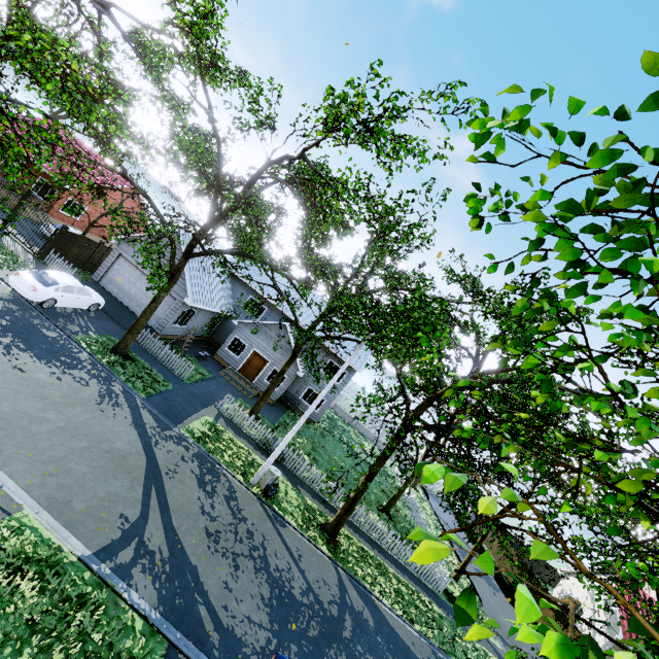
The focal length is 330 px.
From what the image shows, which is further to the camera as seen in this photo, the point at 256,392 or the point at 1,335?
the point at 256,392

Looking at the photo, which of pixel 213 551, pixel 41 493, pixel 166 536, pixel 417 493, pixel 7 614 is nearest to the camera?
pixel 7 614

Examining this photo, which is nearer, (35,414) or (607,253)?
(607,253)

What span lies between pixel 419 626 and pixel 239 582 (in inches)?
371

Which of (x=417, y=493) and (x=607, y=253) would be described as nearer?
(x=607, y=253)

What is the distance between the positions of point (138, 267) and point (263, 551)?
18.5 metres

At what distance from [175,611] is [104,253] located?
77.2 ft

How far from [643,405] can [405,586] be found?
13.5 m

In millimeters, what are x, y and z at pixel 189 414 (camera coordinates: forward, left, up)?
(16484, 6980, -4250)

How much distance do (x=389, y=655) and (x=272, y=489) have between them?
23.5ft

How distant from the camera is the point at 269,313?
1144 inches

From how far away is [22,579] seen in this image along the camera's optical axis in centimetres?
657

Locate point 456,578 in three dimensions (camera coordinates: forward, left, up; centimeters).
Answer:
(2080, -803, -1570)

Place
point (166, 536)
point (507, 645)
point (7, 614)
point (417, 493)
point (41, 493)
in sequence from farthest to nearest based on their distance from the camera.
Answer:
1. point (417, 493)
2. point (507, 645)
3. point (166, 536)
4. point (41, 493)
5. point (7, 614)

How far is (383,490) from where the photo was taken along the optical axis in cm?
2612

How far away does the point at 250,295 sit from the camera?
29219mm

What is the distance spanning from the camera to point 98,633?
258 inches

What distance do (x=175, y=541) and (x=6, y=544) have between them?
13.2 feet

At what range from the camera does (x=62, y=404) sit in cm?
1139

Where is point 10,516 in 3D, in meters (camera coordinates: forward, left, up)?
(7.43, 7.19, -4.21)

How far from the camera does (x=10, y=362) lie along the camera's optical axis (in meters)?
11.4

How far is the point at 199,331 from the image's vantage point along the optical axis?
26.3 metres

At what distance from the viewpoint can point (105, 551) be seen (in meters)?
8.18
